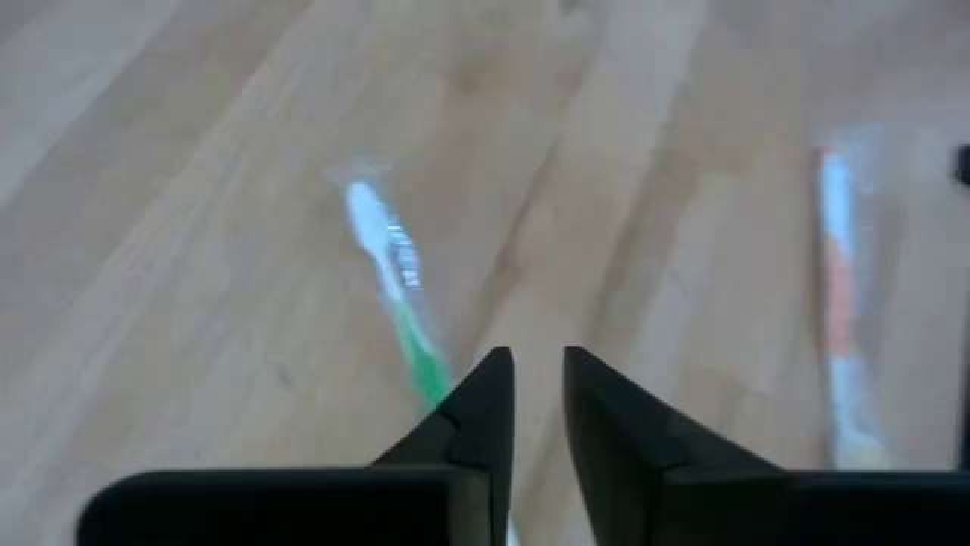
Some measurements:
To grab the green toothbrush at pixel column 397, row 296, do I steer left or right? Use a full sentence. For alignment with the green toothbrush at pixel column 397, row 296, the direction of travel is left.
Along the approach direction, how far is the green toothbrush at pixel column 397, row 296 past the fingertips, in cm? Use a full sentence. The approach-axis offset between the TCP and the green toothbrush at pixel column 397, row 296 is 9.6 centimeters.
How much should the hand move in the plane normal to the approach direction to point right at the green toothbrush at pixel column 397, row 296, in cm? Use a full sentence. The alignment correction needed for the green toothbrush at pixel column 397, row 296 in gripper coordinates is 4.9 centimeters to the left and 2.3 centimeters down.
